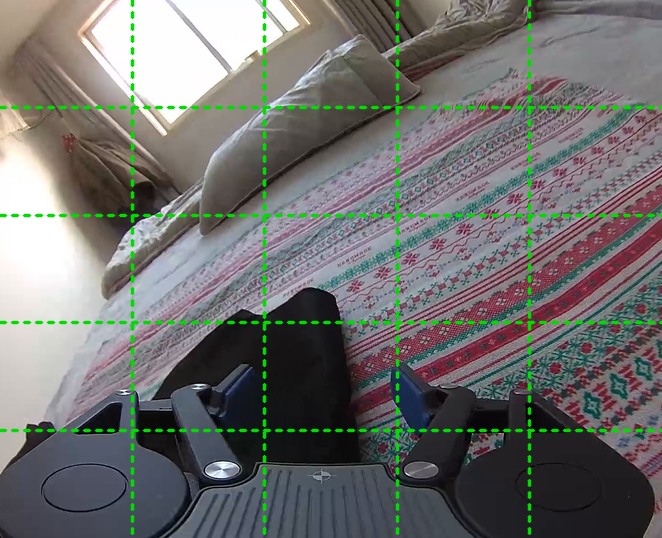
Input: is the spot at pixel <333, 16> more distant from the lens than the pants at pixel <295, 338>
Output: yes
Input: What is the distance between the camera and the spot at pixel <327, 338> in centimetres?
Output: Depth: 24.5 cm.
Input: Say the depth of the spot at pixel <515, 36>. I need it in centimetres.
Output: Roughly 65.0 cm.
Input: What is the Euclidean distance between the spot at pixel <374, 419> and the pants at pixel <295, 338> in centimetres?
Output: Somewhere around 9.7 cm.
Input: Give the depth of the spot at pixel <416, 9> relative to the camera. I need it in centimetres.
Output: It's 179.1 cm away.
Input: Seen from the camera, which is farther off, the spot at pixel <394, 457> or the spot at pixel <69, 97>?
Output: That would be the spot at pixel <69, 97>.
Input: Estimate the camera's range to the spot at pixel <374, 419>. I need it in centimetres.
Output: About 19.3 cm from the camera.
